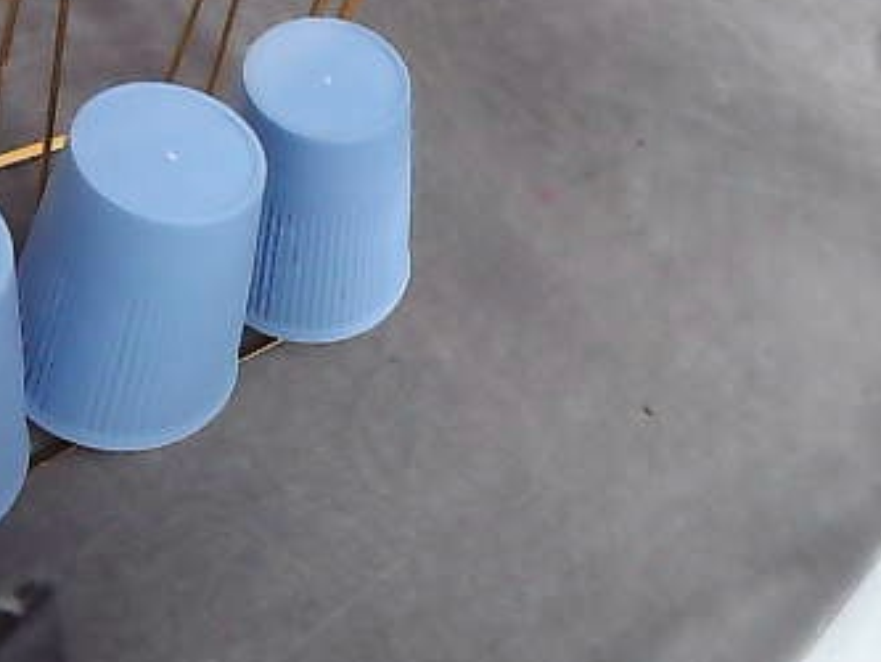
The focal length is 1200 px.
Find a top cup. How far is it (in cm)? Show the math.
Location: (326, 88)
Edges: (325, 19), (325, 340)
Size in pixels = 340 − 19 = 321 px
True size ≈ 12.0 cm
Distance = focal length × true size / size in pixels = 1200 × 12.0 / 321 = 44.9 cm
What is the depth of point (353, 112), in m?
0.406
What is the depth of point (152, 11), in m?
0.604
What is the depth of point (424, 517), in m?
0.499
